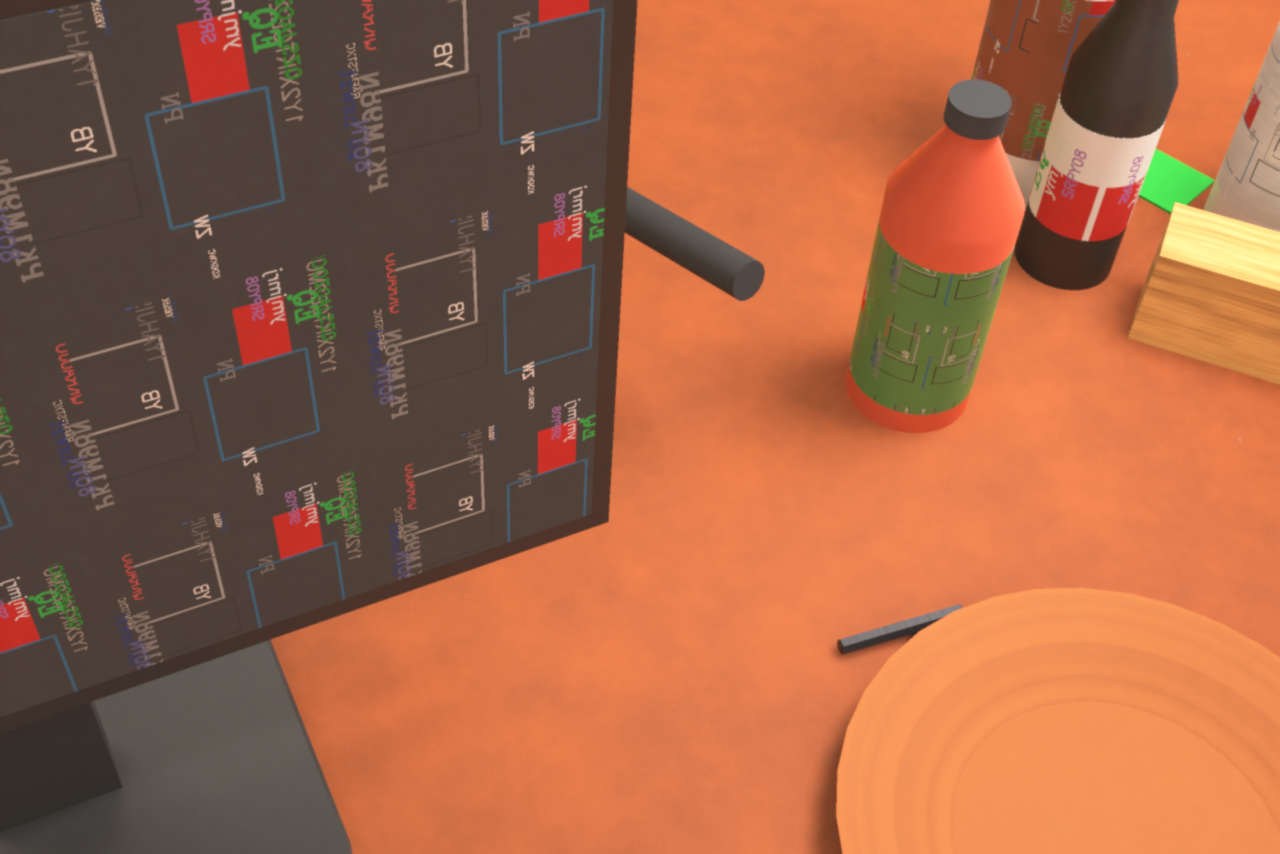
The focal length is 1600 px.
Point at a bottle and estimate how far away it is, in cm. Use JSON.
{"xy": [937, 268], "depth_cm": 79.5}
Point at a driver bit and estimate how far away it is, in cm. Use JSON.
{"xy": [892, 631], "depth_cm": 78.6}
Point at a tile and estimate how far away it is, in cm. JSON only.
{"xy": [1171, 182], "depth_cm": 104.0}
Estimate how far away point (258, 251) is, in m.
0.515
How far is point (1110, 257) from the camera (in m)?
0.959
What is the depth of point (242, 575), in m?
0.625
